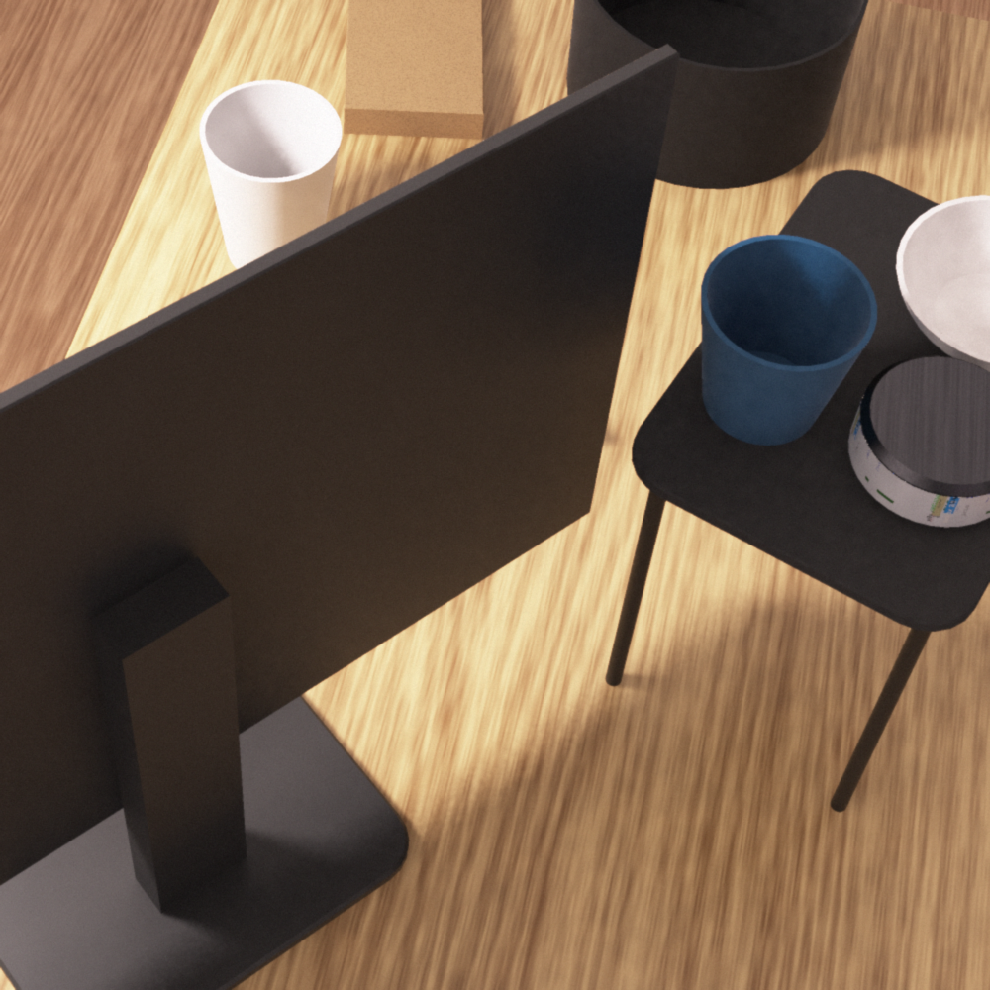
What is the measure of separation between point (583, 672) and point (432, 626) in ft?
0.309

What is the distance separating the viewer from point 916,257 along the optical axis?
1.067m

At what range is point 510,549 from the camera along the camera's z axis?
1123mm

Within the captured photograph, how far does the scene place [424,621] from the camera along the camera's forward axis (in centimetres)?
121.8

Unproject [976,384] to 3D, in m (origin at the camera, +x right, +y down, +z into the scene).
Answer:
(0.236, -0.054, 1.004)

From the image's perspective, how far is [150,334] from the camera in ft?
2.513

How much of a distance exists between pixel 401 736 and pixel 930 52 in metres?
0.701

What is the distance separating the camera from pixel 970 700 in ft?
3.984

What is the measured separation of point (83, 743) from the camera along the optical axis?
3.146 feet

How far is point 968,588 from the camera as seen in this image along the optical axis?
977 millimetres

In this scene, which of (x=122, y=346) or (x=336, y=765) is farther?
(x=336, y=765)

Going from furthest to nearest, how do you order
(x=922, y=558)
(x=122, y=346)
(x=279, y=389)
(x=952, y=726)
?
(x=952, y=726) > (x=922, y=558) > (x=279, y=389) > (x=122, y=346)

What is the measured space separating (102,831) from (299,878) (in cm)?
11.1

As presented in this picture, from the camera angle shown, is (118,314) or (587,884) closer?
(587,884)

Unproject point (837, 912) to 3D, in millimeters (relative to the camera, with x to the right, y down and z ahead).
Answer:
(189, 231, 1131)

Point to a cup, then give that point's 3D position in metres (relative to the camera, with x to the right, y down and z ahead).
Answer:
[271,148], at (-0.147, -0.228, 1.348)

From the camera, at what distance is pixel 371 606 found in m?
1.058

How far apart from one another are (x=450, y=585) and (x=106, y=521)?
0.302m
